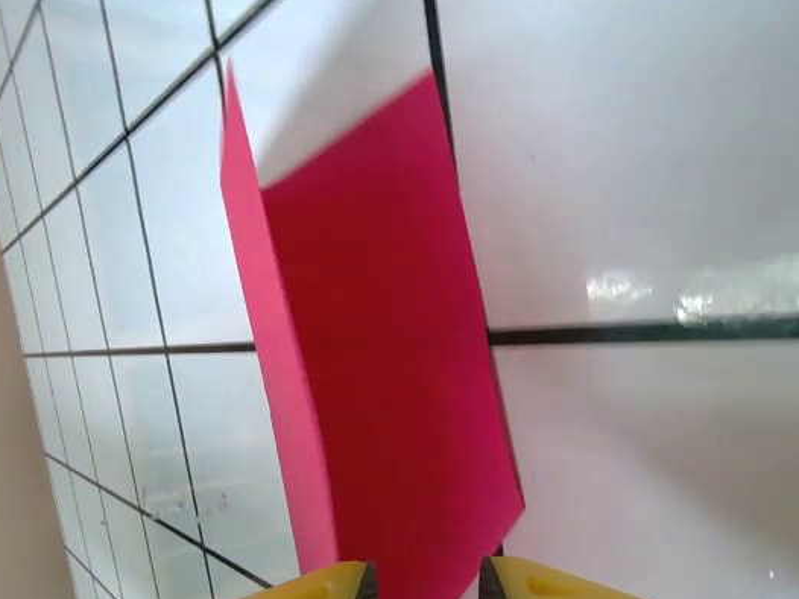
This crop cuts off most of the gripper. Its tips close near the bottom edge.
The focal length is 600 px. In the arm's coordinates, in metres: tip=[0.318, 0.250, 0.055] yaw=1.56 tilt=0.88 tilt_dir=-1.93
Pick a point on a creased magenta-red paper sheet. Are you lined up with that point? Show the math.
Creased magenta-red paper sheet: at (383, 300)
Going straight down, the gripper lands at: (589, 506)
Error right in the picture ~ -0.049 m
Error up in the picture ~ 0.039 m
Picture right, in the arm's axes = (cos(yaw), sin(yaw)) = (cos(1.56), sin(1.56)) = (0.011, 1.000)
Picture up, in the arm's axes = (-sin(yaw), cos(yaw)) = (-1.000, 0.011)
Move = error right * picture right + error up * picture up = -0.049 * (0.011, 1.000) + 0.039 * (-1.000, 0.011) = (-0.040, -0.049) m
Goal = tip + move = (0.318, 0.250) + (-0.040, -0.049) = (0.278, 0.201) m
Distance to move = sqrt((-0.040)**2 + (-0.049)**2) = 0.063 m
Lined up (within 0.02 m)? 0.063 >= 0.02, so no
